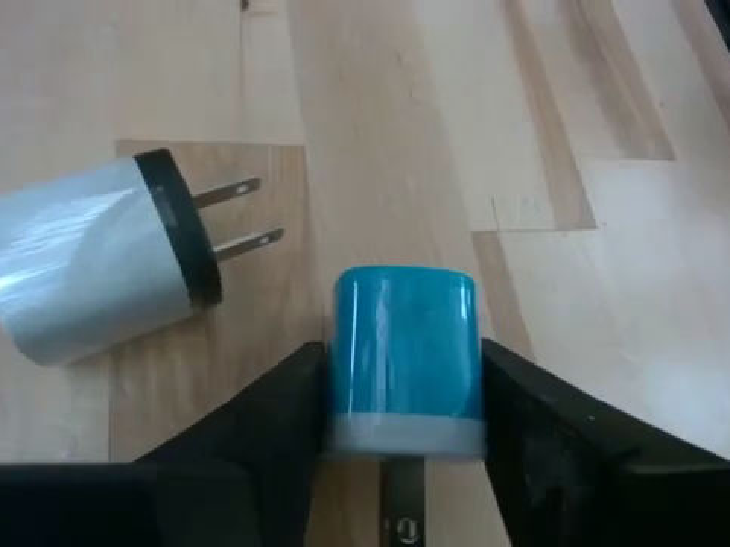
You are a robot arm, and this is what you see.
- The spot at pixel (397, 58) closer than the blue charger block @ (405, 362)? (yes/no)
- no
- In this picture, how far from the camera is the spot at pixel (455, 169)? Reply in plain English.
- It's roughly 14.2 centimetres from the lens.
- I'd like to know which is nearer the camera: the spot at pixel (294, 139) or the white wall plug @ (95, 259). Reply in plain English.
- the white wall plug @ (95, 259)
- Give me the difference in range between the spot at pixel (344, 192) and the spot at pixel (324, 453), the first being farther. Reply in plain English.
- That's about 4.2 centimetres.
